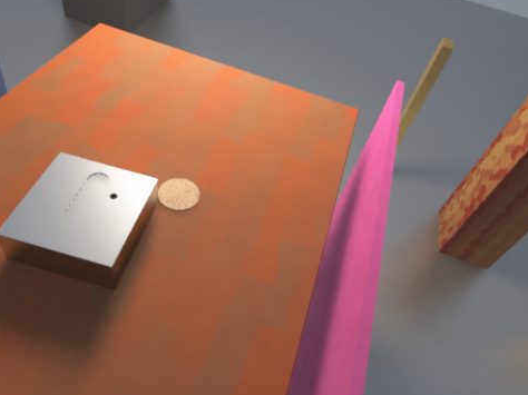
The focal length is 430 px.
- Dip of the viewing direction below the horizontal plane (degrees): 48
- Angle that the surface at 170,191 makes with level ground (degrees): 0
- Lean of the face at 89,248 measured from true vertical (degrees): 90
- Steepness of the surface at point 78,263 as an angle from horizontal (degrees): 89
